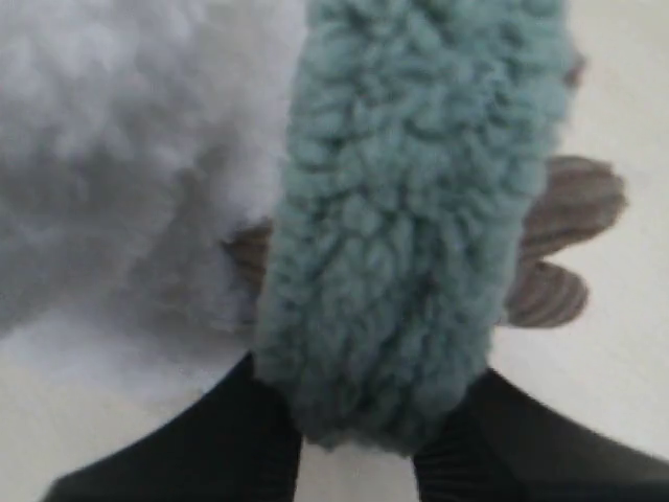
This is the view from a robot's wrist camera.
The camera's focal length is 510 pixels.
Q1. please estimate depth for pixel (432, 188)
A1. 7.8 centimetres

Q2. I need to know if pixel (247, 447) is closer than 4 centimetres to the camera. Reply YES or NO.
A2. NO

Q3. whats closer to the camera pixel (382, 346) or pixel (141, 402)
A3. Pixel (382, 346)

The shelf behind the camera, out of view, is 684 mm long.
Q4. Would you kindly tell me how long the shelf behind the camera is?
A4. 684 mm

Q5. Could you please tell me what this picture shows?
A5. A fuzzy teal strip is in front of dark gripper fingers, with a fluffy white and grey item and some brown striped pieces behind it on a pale surface.

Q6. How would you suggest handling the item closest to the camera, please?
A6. Pinch it gently, since it's soft.

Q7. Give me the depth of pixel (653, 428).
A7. 17.7 centimetres

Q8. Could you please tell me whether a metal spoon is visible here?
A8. No, there isn't one.

